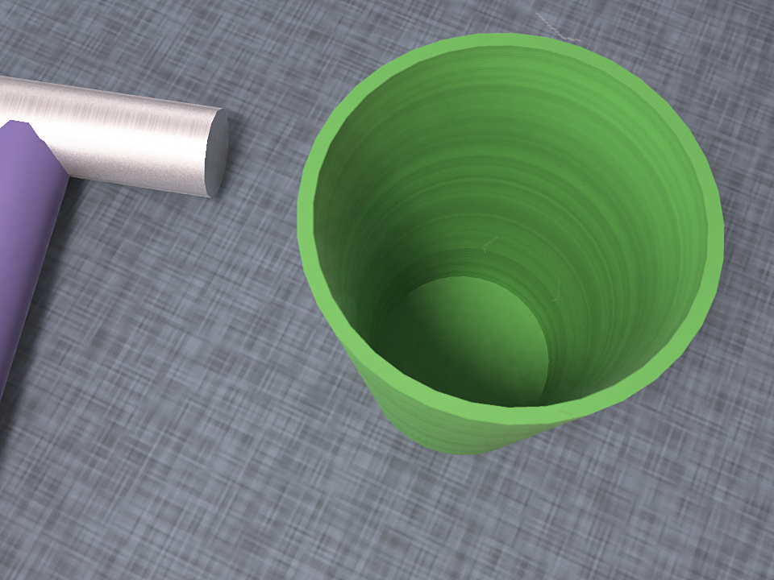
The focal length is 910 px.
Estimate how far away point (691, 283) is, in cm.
17.0
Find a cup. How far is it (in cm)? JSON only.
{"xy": [507, 237], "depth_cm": 24.6}
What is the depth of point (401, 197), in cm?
22.0
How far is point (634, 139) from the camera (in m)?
0.187
